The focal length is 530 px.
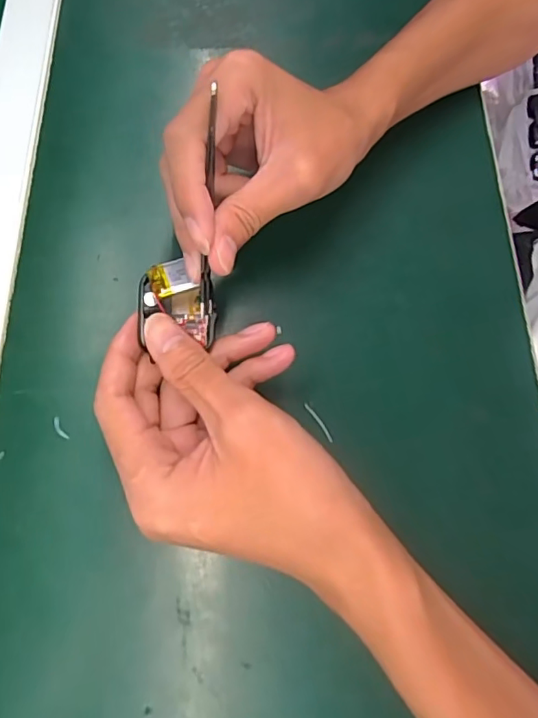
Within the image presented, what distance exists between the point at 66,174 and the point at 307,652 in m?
0.284

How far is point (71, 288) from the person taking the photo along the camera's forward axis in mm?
295

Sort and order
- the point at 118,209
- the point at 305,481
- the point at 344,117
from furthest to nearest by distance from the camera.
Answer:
the point at 118,209
the point at 344,117
the point at 305,481

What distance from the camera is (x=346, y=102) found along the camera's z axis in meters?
0.262

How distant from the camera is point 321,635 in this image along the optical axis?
29.3 centimetres

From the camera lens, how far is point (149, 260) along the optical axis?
30.8 cm

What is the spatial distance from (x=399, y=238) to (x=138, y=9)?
248 millimetres

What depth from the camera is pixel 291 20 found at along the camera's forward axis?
34.7 centimetres

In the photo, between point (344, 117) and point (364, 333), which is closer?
point (344, 117)

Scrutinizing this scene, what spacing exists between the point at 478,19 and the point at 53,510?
36.2cm

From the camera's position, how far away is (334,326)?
318 mm

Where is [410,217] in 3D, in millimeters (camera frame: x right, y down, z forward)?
(85, -91, 331)

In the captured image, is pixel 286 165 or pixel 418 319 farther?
pixel 418 319

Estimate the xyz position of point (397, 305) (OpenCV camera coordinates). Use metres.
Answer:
(0.071, -0.036, 0.319)

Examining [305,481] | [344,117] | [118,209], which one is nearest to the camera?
[305,481]

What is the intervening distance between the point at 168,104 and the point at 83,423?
0.691 feet

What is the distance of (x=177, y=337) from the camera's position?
244 mm

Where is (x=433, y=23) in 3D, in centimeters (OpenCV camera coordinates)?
(9.7, -19.8, 29.3)

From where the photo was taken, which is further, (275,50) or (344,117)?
(275,50)

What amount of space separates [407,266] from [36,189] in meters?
0.232

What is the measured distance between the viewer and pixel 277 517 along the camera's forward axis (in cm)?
22.8

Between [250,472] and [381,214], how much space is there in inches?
7.33

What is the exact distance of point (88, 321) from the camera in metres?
0.296
